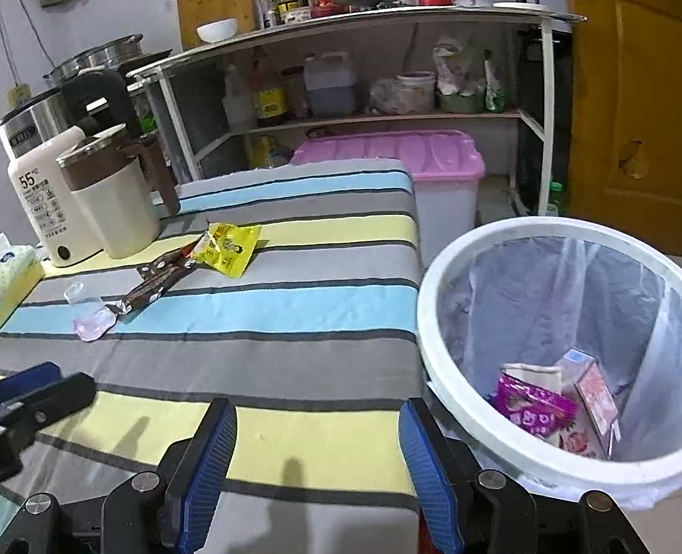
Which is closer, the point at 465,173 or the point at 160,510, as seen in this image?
the point at 160,510

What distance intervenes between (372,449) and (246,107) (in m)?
1.26

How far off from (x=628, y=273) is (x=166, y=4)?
164.1cm

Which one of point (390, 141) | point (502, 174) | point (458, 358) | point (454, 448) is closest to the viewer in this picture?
point (454, 448)

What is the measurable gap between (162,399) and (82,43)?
6.038 feet

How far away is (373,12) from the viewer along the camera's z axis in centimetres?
70.5

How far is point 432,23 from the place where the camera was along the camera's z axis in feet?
3.45

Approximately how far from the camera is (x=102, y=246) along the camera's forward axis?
1.238 feet

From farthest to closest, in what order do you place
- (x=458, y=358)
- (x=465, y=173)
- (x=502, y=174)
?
(x=502, y=174)
(x=465, y=173)
(x=458, y=358)

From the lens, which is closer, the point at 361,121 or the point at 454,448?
the point at 454,448

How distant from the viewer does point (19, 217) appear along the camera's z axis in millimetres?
1060

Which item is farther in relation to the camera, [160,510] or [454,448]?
[454,448]

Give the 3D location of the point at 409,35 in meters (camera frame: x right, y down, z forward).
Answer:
(0.246, -0.829, 1.097)

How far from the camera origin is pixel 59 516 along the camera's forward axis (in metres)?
0.05

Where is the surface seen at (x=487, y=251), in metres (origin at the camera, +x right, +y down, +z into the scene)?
(0.121, -0.023, 0.299)

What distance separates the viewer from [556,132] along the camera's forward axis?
97.6 cm

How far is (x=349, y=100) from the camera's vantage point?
113.2 centimetres

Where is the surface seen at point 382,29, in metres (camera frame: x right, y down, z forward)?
(0.153, -0.845, 1.094)

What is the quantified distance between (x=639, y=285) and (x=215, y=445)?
0.35 meters

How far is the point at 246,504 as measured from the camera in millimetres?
152

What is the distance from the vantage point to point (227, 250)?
310mm

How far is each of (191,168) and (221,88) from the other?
0.40m

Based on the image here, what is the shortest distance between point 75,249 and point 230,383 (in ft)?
1.10
